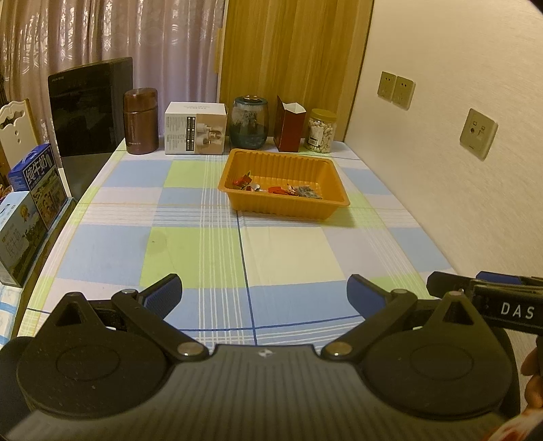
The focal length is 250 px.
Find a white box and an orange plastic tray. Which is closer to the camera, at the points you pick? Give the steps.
White box: at (195, 129), depth: about 70.4 cm
Orange plastic tray: at (325, 210), depth: about 53.8 cm
Compare the depths: 53.8 < 70.4
Closer to the camera: orange plastic tray
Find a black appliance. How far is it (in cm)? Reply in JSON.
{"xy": [88, 112], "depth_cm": 77.3}
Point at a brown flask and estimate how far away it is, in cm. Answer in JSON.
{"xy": [141, 122], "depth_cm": 66.2}
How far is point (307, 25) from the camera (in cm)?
68.3
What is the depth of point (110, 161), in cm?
66.4
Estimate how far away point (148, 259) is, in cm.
41.3
